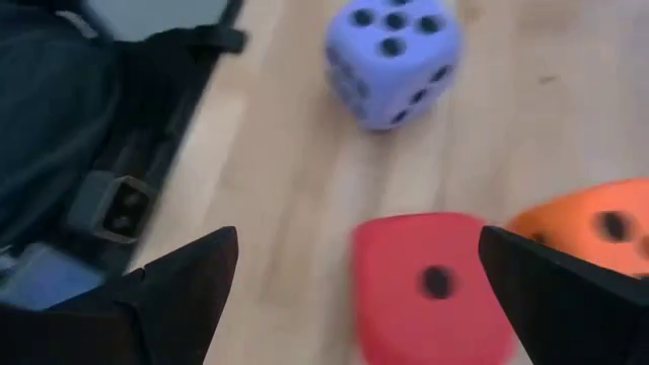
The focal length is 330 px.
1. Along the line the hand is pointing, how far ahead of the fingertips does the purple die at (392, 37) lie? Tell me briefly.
About 13.6 centimetres along the axis.
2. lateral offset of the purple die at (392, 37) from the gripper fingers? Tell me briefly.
Should be 3.1 centimetres right.
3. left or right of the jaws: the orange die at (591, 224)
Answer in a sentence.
Pretty sure it's right.
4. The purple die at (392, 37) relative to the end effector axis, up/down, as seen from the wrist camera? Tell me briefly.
Just 7.1 centimetres up.
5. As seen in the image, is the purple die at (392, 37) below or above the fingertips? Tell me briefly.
In the image, the purple die at (392, 37) is above the fingertips.
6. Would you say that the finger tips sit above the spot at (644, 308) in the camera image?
Yes.
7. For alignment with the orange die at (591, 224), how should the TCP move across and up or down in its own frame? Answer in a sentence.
Move the gripper 12.1 centimetres right and 2.0 centimetres down.
